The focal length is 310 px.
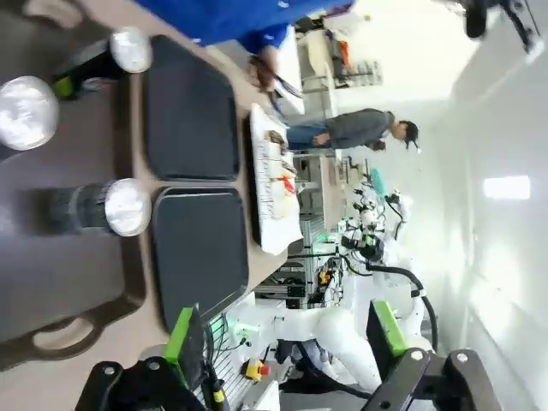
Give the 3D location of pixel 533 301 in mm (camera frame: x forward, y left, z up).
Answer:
(1886, -2214, -786)

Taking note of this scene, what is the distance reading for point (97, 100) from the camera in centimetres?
34.7

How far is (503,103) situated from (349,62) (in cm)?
242.8

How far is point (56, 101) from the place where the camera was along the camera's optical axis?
0.28 metres

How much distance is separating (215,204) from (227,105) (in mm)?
255

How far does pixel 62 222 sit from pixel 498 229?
3.43 metres

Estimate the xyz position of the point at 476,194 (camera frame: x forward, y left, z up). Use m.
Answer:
(3.078, -2.353, 0.171)

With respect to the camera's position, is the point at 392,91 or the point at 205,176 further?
the point at 392,91

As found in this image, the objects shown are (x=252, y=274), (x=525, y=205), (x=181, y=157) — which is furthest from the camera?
(x=525, y=205)

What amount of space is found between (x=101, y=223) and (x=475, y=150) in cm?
378.8

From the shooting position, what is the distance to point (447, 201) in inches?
156.00

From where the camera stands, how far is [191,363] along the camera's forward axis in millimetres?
112

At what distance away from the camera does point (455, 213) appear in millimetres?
3681

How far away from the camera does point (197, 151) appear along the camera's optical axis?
23.34 inches

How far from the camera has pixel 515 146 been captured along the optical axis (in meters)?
2.23

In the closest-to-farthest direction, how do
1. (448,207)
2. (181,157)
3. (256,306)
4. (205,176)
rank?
1. (181,157)
2. (205,176)
3. (256,306)
4. (448,207)

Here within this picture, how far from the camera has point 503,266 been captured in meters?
2.46

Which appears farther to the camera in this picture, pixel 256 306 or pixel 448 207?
pixel 448 207

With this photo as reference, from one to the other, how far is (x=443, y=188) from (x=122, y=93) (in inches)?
181.58

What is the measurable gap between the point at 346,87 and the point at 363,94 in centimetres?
27.1

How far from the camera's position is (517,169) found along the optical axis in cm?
221.9

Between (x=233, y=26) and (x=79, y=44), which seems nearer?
(x=79, y=44)

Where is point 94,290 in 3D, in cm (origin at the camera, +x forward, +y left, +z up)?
(33.3, 22.3, -10.1)
